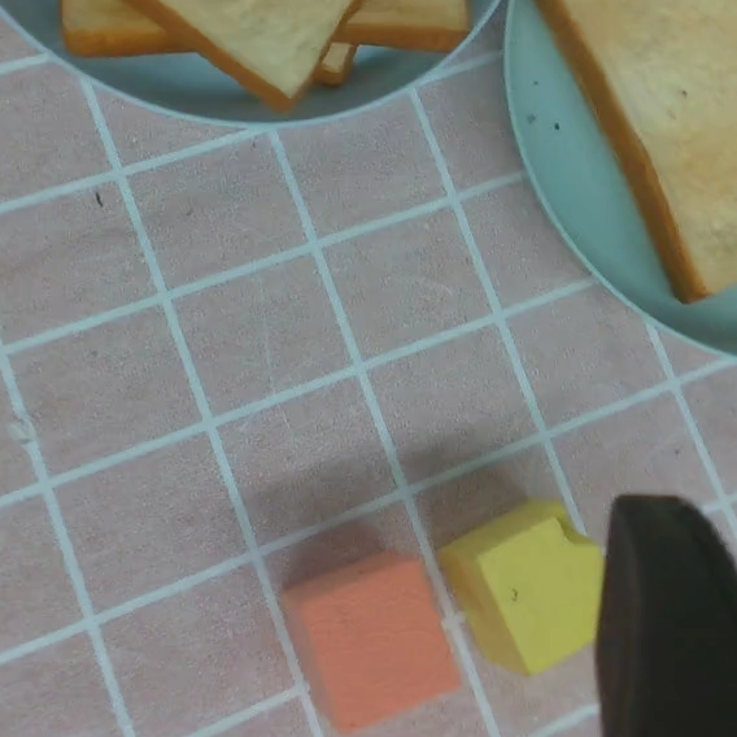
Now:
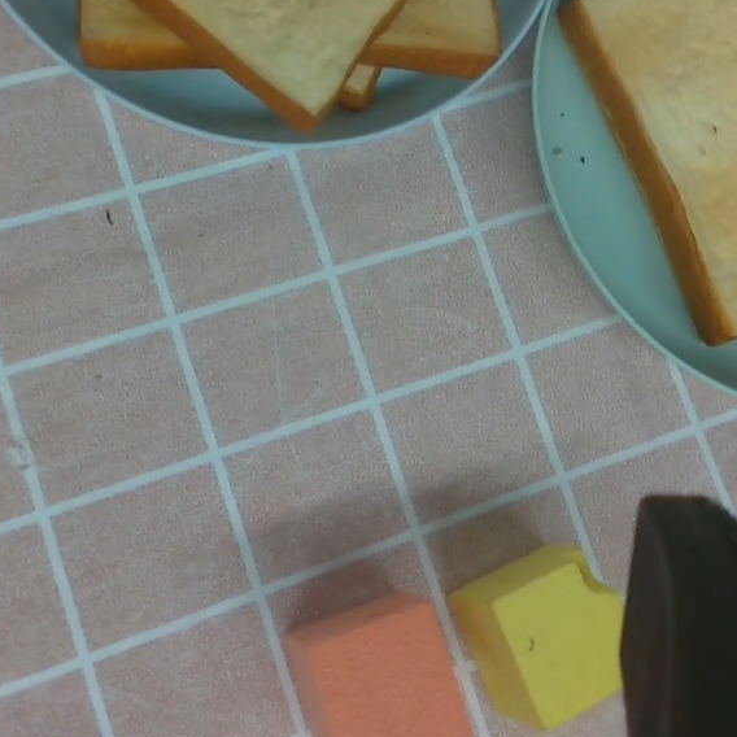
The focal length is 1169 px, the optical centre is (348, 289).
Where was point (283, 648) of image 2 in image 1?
[280, 605]
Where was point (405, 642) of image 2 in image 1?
[393, 595]
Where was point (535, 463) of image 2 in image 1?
[517, 422]
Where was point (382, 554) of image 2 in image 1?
[372, 514]
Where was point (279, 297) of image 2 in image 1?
[265, 271]
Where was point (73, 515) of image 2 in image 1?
[74, 486]
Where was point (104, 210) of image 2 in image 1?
[94, 193]
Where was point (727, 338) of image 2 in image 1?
[700, 295]
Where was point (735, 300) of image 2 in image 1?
[706, 259]
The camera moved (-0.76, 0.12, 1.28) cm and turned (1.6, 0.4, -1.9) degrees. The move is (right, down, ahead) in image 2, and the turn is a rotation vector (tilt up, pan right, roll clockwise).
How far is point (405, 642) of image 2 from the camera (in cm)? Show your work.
Same point in image 1: (393, 595)
Lens distortion: small
Without the rotation = (393, 595) rotated by (-1.6, -0.4, 1.9) degrees = (374, 631)
Disparity in x = 374 - 405 = -31 px
Pixels from centre = 374 - 348 = 26 px
Depth = (focal length · move right - pixels from centre · move ahead) / disparity = (1169 · (-0.76) - 26 · 1.28) / (-31) = (-888.44 - 33.28) / (-31) = -921.72 / (-31) = 29.7 cm
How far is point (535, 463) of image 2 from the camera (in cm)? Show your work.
Same point in image 1: (517, 422)
Lens distortion: small
Without the rotation = (517, 422) rotated by (-1.6, -0.4, 1.9) degrees = (504, 460)
Disparity in x = 504 - 535 = -31 px
Pixels from centre = 504 - 348 = 156 px
Depth = (focal length · move right - pixels from centre · move ahead) / disparity = (1169 · (-0.76) - 156 · 1.28) / (-31) = (-888.44 - 199.68) / (-31) = -1088.12 / (-31) = 35.1 cm
